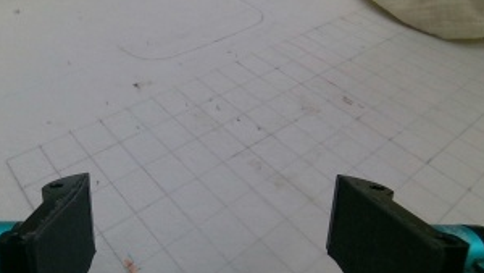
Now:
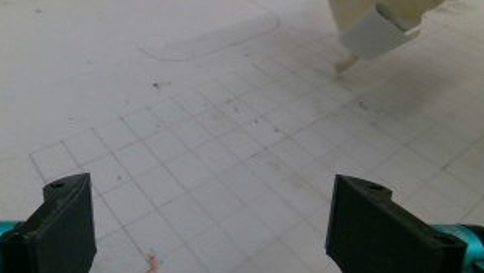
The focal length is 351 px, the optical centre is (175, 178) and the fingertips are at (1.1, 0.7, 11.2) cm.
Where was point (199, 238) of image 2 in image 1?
[178, 242]
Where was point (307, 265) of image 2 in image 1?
[288, 267]
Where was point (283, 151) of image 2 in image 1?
[265, 149]
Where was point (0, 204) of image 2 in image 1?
out of view
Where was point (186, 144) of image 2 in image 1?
[166, 145]
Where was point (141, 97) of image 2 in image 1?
[121, 98]
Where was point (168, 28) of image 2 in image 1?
[150, 25]
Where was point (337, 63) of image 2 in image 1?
[322, 57]
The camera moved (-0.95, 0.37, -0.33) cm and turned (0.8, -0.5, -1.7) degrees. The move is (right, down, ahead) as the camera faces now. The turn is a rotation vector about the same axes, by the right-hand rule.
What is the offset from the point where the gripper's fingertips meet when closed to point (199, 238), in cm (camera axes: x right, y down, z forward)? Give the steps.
Match in image 1: (178, 242)
Lens distortion: small
Corrected for the turn = (178, 242) rotated by (-0.8, 0.5, 1.7) degrees = (179, 247)
Disparity in x = 179 − 199 = -20 px
Pixels from centre = 179 − 175 = 4 px
Depth = (focal length × move right − pixels from centre × move ahead) / disparity = (351 × (-0.95) − 4 × (-0.33)) / (-20) = (-333.45 − (-1.32)) / (-20) = -332.13 / (-20) = 16.6 cm
Right of the camera = (x − centre x) × depth / focal length = (199 − 175) × 16.6 / 351 = 1.1 cm
Down from the camera = (y − centre y) × depth / focal length = (238 − 178) × 16.6 / 351 = 2.8 cm
Offset = (right, down, depth) − fingertips = (1.1, 2.8, 16.6) − (1.1, 0.7, 11.2) = (0.0, 2.1, 5.4) cm
If I closed now, would that point be between the fingertips? no
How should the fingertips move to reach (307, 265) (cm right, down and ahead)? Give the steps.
Match in image 1: (288, 267)
Lens distortion: small
Corrected for the turn = (288, 267) rotated by (-0.8, 0.5, 1.7) degrees = (289, 276)
Disparity in x = 289 − 307 = -18 px
Pixels from centre = 289 − 175 = 114 px
Depth = (focal length × move right − pixels from centre × move ahead) / disparity = (351 × (-0.95) − 114 × (-0.33)) / (-18) = (-333.45 − (-37.62)) / (-18) = -295.83 / (-18) = 16.4 cm
Right of the camera = (x − centre x) × depth / focal length = (307 − 175) × 16.4 / 351 = 6.2 cm
Down from the camera = (y − centre y) × depth / focal length = (265 − 178) × 16.4 / 351 = 4.1 cm
Offset = (right, down, depth) − fingertips = (6.2, 4.1, 16.4) − (1.1, 0.7, 11.2) = (5.1, 3.4, 5.2) cm
If I closed now, would that point be between the fingertips? no
